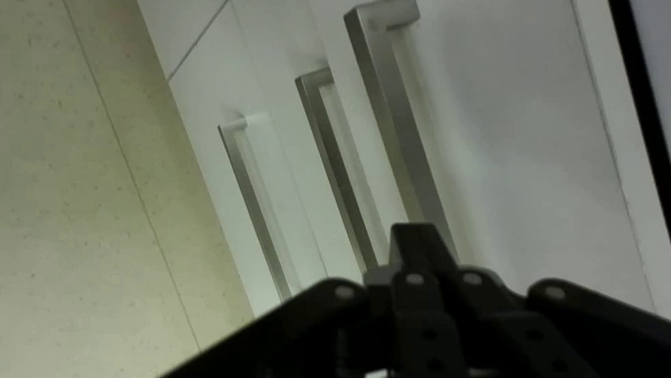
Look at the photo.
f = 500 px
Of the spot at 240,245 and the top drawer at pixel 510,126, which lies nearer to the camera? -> The top drawer at pixel 510,126, it seems.
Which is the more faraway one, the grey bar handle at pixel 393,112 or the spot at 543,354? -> The grey bar handle at pixel 393,112 sits farther back.
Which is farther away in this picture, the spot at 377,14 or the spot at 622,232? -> I think the spot at 377,14.
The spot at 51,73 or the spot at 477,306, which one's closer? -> The spot at 477,306, it seems.
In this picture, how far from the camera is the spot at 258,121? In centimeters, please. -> It's roughly 58.7 cm from the lens.
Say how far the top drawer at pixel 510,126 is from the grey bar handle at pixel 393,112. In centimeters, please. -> roughly 6.3 cm
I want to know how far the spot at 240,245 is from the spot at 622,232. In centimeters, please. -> About 63.4 cm, straight-line.
